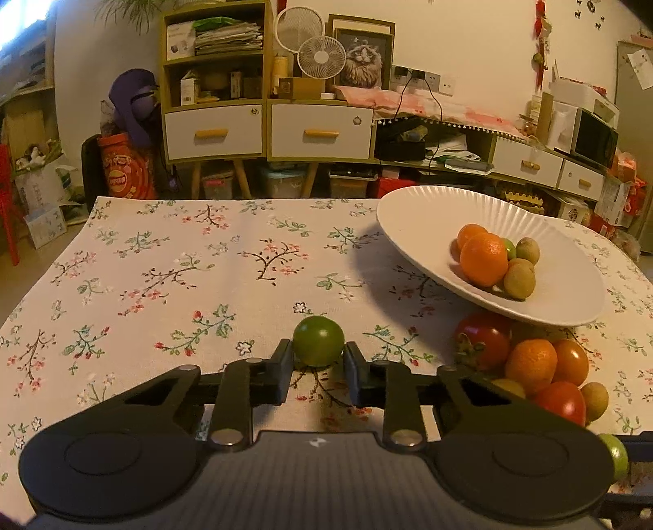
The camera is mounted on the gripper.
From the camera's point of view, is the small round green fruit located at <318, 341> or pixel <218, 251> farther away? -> Probably pixel <218, 251>.
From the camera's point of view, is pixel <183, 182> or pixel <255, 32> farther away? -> Probably pixel <183, 182>.
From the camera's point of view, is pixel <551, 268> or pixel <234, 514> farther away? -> Probably pixel <551, 268>.
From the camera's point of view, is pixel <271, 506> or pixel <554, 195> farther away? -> Probably pixel <554, 195>.
